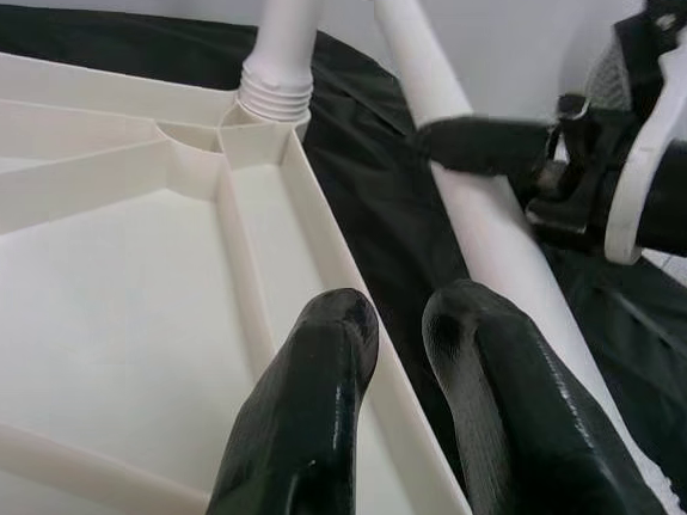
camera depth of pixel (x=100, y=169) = 26 cm.
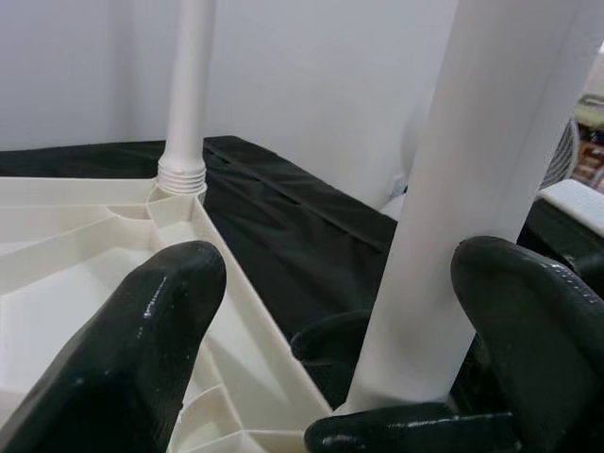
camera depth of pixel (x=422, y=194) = 10 cm.
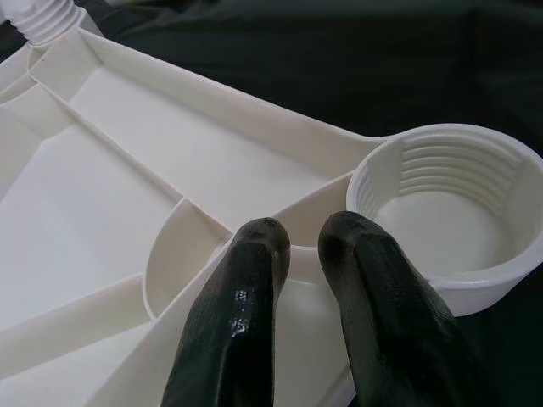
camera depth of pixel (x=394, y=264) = 7 cm.
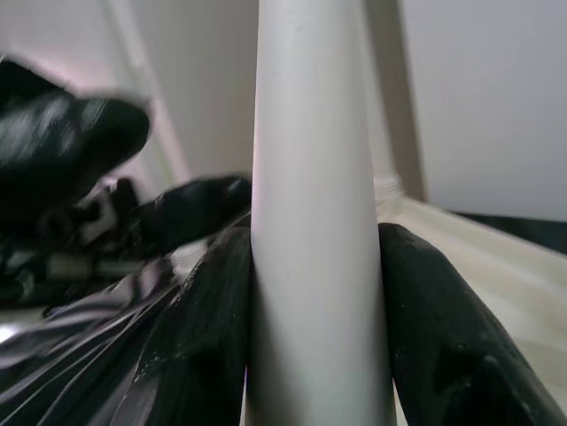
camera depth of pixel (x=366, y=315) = 7 cm.
